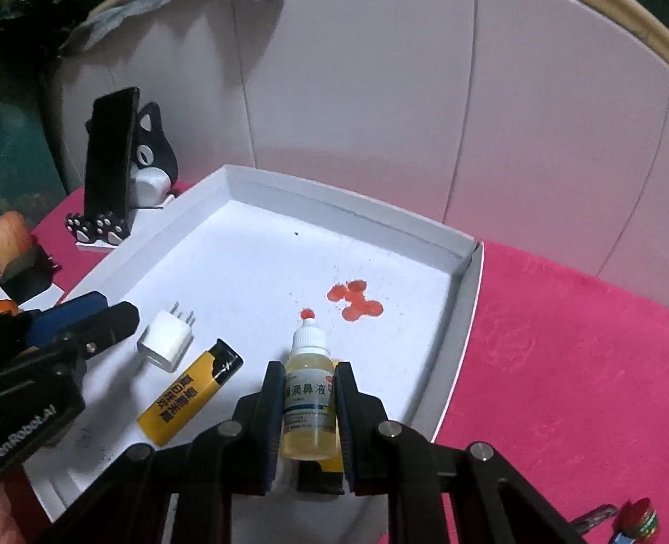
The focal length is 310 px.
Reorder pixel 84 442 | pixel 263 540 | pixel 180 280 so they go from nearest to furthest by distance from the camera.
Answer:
pixel 263 540 < pixel 84 442 < pixel 180 280

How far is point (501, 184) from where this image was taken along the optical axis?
0.228 metres

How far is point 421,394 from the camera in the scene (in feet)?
0.553

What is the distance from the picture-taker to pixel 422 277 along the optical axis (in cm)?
23.2

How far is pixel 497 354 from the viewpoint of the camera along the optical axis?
18.5 centimetres

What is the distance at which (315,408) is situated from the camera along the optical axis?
97mm

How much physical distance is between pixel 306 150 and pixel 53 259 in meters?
0.321

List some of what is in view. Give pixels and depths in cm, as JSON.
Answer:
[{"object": "yellow lighter", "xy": [188, 392], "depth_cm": 15.1}, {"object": "dropper bottle", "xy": [309, 381], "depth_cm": 10.3}, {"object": "adapter", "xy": [165, 343], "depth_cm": 16.2}, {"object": "red stains", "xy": [354, 297], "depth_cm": 21.8}, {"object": "pink cloth", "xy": [559, 328], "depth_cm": 19.7}]

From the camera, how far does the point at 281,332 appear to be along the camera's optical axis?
197 mm

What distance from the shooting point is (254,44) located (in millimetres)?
201

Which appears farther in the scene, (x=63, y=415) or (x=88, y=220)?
(x=88, y=220)

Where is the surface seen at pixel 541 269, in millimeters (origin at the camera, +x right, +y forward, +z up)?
(198, 242, 5)

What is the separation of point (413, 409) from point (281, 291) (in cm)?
12.4

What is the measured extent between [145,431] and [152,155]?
0.269 m

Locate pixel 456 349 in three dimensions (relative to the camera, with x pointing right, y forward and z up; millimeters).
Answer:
(68, 156, -42)

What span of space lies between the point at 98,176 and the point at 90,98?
0.542ft

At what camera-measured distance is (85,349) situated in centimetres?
9.6

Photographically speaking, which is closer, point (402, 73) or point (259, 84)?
point (402, 73)
